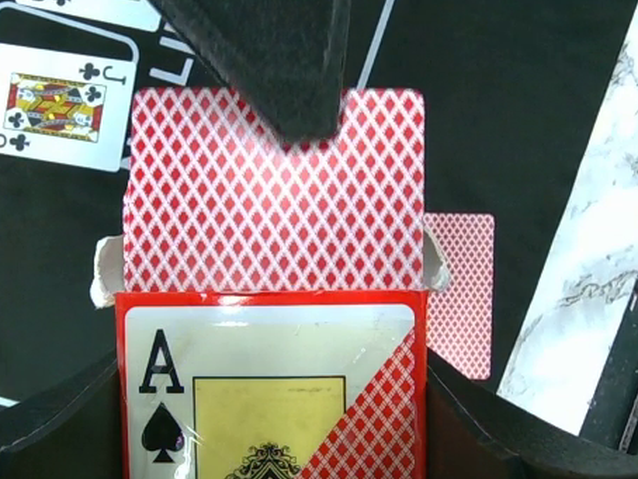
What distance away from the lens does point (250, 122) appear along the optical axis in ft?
0.381

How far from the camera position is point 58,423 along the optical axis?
3.32 inches

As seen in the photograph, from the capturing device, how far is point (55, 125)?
0.315 m

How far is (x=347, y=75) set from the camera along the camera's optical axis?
0.307 m

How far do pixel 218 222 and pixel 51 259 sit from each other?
0.779ft

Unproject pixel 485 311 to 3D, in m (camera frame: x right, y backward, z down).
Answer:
(0.089, -0.294, 0.038)

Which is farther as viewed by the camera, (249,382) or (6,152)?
(6,152)

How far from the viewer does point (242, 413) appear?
0.109 meters

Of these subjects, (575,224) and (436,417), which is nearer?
(436,417)

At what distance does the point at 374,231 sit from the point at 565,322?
219 mm

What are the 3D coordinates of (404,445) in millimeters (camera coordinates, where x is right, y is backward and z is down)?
(17, -108, 42)

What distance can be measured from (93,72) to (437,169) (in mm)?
201

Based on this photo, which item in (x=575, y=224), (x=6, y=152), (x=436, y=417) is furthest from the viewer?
(x=6, y=152)

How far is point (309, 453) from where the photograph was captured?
0.109m

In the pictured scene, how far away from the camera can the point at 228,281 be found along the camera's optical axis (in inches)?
4.44

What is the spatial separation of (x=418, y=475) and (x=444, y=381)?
20mm

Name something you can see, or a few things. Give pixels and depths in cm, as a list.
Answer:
- card box [270, 458]: 10.9 cm

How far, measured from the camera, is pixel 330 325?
110 mm
